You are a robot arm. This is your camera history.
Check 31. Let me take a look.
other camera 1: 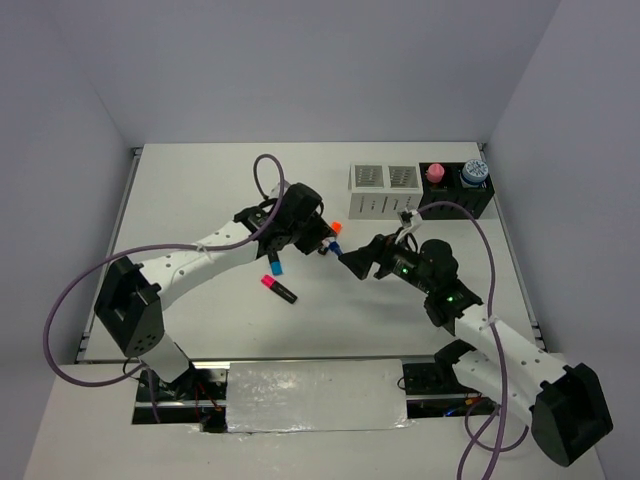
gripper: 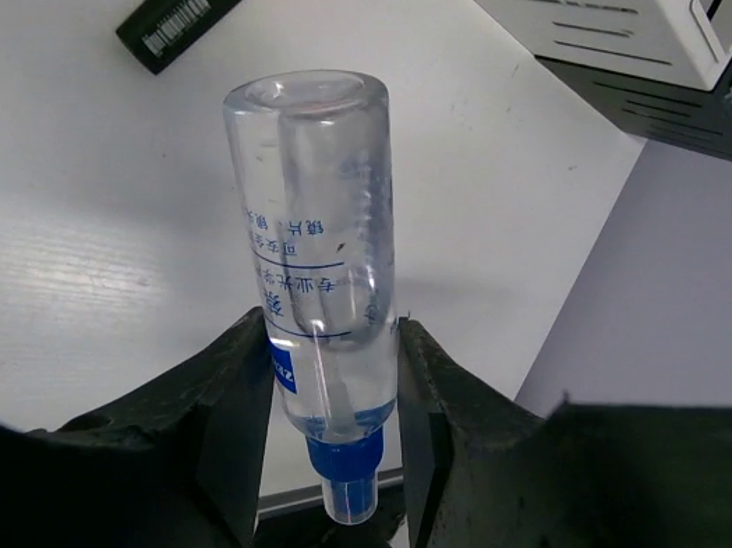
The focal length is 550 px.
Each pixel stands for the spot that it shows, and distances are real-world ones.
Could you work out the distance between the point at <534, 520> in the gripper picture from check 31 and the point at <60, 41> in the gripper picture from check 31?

244 mm.

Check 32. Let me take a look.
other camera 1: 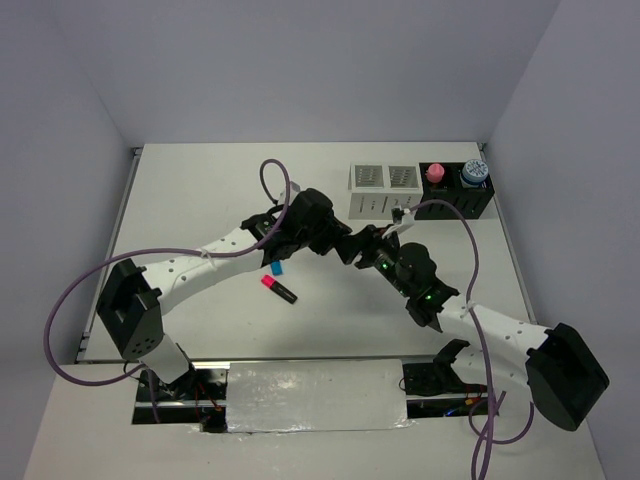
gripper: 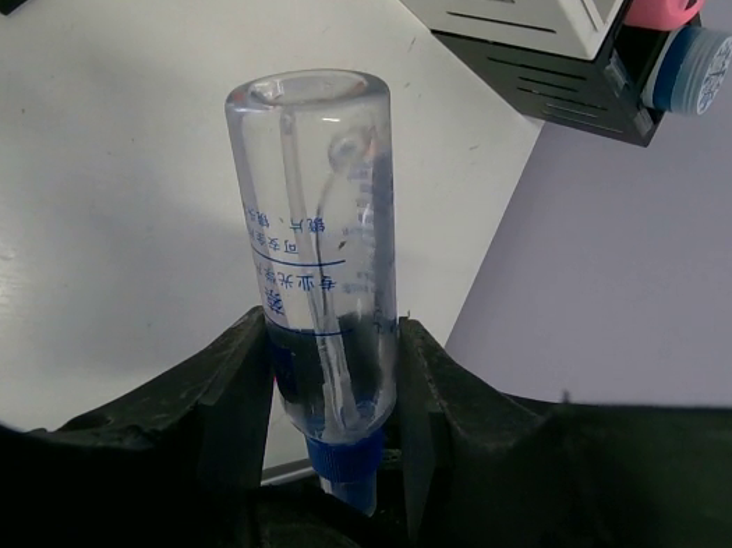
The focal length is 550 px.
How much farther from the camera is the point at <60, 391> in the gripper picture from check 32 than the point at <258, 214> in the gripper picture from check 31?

197 mm.

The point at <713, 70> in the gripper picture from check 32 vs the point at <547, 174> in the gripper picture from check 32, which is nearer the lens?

The point at <713, 70> in the gripper picture from check 32.

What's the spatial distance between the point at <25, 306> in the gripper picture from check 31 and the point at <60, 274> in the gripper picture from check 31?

21 mm.

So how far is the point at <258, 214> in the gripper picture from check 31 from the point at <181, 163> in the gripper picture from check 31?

184 mm.

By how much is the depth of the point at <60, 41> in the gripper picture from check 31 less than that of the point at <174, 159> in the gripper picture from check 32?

81 mm.

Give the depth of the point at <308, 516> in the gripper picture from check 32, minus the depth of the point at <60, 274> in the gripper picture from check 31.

-146 mm.

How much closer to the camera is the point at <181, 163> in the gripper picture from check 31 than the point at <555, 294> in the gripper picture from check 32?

366 mm.

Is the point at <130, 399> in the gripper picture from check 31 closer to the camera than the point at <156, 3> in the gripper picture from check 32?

Yes.

